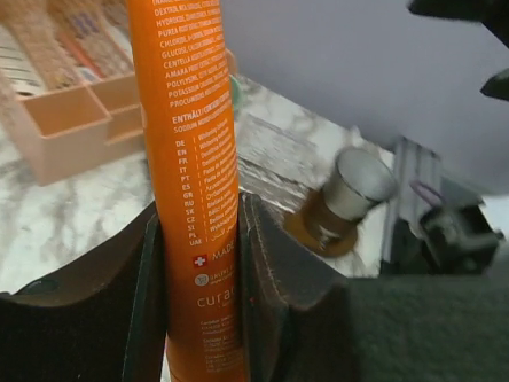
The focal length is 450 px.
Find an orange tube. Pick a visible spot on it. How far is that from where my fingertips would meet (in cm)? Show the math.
Where the fingertips would meet: at (207, 203), depth ~ 14.9 cm
Orange tube: at (180, 57), depth ~ 9.7 cm
Ahead = object depth - fingertip depth = 9.7 - 14.9 = -5.2 cm
Right of the fingertips ~ -0.3 cm
Down from the fingertips ~ -3.8 cm
Total distance = sqrt(ahead**2 + right**2 + down**2) = sqrt((-5.2)**2 + (-0.3)**2 + (-3.8)**2) = 6.4 cm
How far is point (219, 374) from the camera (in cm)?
11.9
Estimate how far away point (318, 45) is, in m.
0.79
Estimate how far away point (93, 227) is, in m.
0.52
